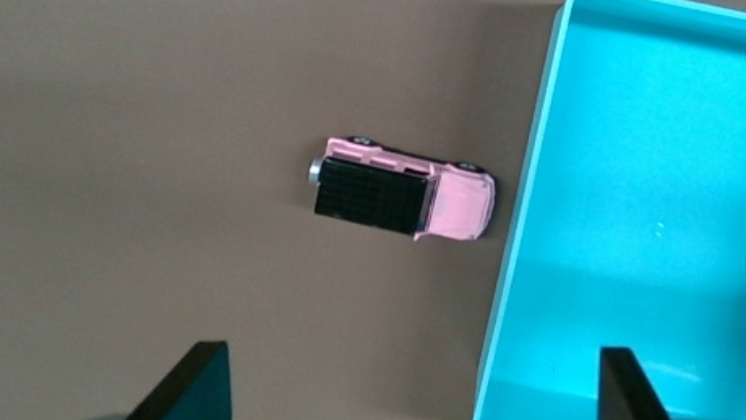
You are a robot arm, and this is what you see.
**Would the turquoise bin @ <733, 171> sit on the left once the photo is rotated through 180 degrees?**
yes

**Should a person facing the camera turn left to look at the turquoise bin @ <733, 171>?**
yes

